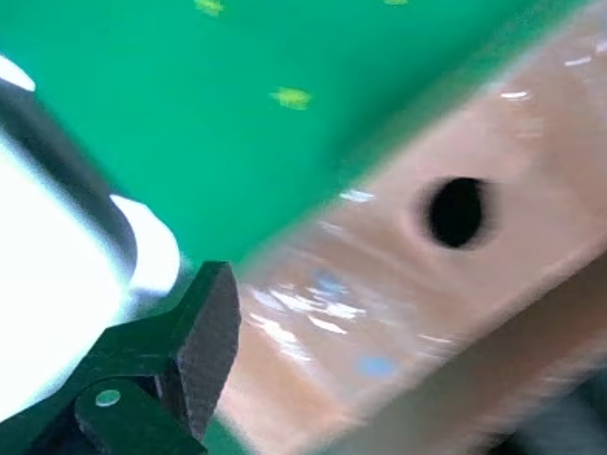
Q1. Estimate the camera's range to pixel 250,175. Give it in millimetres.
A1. 428 millimetres.

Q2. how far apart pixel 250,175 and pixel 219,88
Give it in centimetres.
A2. 5.5 centimetres.

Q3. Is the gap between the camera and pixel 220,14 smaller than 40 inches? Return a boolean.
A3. True

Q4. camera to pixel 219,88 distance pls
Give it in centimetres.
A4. 41.3 centimetres.

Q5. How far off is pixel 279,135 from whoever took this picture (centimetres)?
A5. 41.5 centimetres.

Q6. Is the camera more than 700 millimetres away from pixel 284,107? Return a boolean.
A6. False

